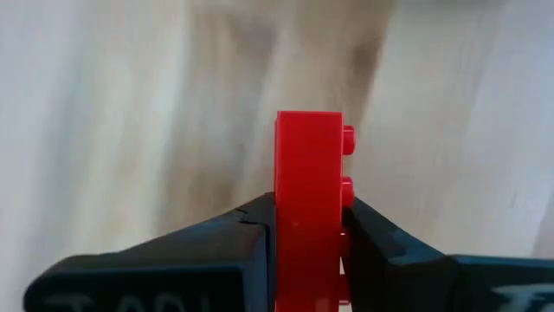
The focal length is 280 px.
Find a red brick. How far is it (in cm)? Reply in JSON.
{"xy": [309, 204], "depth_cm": 8.3}
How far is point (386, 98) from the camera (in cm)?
12.1
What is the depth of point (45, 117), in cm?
12.3
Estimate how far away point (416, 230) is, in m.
0.122
